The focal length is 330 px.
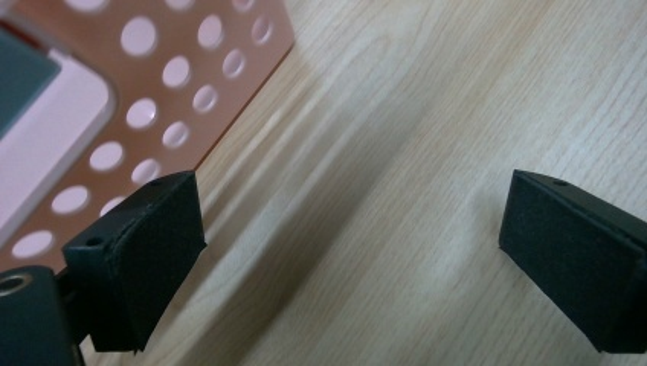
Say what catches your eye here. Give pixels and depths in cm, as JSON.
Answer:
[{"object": "basket wall", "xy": [183, 84], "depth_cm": 9.7}]

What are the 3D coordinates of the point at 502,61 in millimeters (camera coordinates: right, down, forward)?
(62, -42, 115)

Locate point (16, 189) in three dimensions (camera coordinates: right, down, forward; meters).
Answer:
(-0.069, 0.001, 0.074)

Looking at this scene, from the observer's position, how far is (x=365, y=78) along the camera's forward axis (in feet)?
0.41

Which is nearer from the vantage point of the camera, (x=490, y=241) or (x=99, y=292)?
(x=99, y=292)

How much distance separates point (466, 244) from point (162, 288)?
0.09 metres

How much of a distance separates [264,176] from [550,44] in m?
0.11

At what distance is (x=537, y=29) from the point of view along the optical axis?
0.12 meters

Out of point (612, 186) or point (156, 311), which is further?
point (612, 186)

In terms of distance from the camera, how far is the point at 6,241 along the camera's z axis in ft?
0.27

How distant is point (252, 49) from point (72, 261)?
83mm

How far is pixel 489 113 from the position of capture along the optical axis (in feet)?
0.36

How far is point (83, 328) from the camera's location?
0.06 m

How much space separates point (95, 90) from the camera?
75mm

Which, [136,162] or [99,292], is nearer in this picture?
[99,292]

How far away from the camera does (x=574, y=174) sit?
0.10m

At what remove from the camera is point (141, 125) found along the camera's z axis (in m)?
0.09

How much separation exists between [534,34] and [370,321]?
11.3 centimetres
